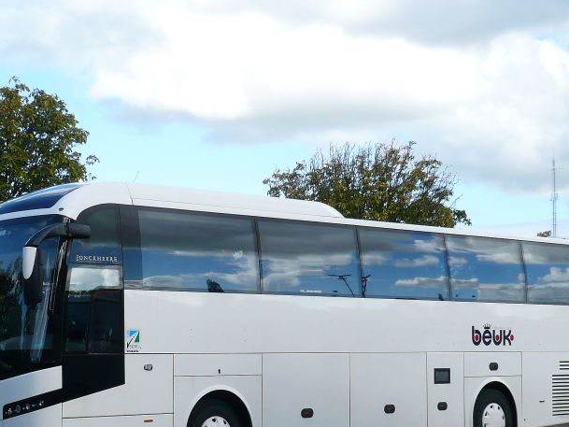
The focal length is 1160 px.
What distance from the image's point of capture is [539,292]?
20.5 m

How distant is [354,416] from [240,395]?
94.2 inches

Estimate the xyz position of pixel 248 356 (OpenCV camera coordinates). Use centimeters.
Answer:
(-49, 194, 1568)

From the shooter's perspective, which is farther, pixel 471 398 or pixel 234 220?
pixel 471 398

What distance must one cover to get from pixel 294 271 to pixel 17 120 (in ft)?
49.1

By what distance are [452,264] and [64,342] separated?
7493 mm

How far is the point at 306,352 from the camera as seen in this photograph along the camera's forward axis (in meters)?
16.5

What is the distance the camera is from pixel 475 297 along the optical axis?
19211 millimetres

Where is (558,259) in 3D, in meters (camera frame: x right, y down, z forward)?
(4.85, 0.82, 20.89)

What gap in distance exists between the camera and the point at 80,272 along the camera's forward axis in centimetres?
1393

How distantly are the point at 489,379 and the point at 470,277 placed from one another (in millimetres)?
1770

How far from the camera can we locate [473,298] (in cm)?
1918

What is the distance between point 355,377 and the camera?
1727 centimetres

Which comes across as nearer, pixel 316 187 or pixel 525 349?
pixel 525 349

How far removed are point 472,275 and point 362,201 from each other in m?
22.7

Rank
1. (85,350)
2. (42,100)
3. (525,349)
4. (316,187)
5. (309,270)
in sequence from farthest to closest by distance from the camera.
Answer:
(316,187)
(42,100)
(525,349)
(309,270)
(85,350)

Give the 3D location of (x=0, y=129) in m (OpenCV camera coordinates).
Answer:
(-7.20, -2.14, 28.95)

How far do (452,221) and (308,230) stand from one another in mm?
27420

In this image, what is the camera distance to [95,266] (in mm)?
14085

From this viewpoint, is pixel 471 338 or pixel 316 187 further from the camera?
pixel 316 187

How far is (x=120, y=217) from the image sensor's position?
14.5m

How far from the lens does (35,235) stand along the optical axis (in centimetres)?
1321

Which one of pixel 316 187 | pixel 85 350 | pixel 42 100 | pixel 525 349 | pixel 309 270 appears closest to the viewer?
pixel 85 350
